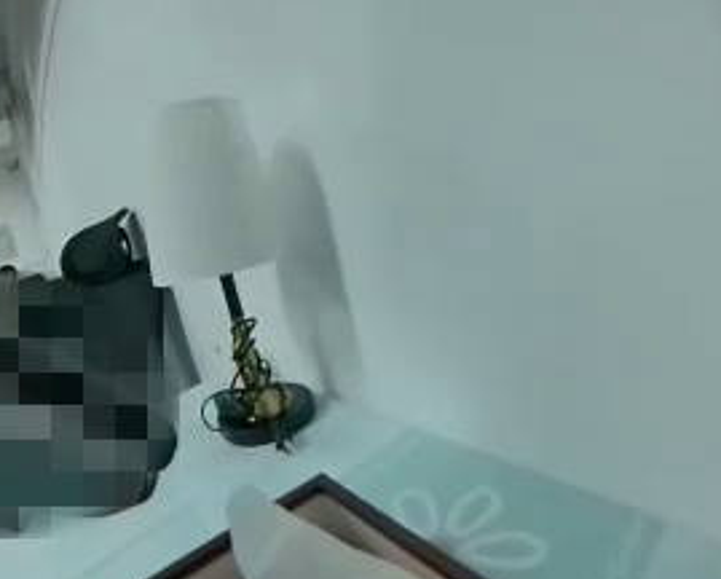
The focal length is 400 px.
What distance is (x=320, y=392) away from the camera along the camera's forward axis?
592 millimetres

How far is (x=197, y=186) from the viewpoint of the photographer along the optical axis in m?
0.40

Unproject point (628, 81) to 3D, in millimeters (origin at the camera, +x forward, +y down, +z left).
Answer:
(225, -140, -159)

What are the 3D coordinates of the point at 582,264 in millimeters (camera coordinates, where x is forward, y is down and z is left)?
(271, -25, -156)

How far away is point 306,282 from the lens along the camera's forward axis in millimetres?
544

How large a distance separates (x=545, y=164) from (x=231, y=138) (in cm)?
29.5

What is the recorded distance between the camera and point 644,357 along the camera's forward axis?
24.3 centimetres

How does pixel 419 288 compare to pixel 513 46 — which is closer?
pixel 513 46

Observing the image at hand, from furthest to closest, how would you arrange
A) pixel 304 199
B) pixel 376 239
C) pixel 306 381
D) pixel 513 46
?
pixel 306 381, pixel 304 199, pixel 376 239, pixel 513 46

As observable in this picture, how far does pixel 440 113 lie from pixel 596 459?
1.029 ft

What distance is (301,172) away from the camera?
0.49 metres

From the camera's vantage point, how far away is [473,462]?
0.36 meters

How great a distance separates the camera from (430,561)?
0.17 metres

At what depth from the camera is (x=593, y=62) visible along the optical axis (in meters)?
0.24

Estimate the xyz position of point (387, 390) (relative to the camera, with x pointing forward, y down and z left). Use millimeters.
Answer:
(473, 119, -31)

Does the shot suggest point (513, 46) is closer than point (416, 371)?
Yes

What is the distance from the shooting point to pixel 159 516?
1.205 ft

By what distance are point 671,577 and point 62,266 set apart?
1.54 metres

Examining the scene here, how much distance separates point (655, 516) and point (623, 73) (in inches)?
12.82

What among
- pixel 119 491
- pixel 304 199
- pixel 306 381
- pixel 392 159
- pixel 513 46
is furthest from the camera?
pixel 306 381

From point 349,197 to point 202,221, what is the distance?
149 mm

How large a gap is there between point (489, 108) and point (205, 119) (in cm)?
26.3

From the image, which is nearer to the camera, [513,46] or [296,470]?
[513,46]
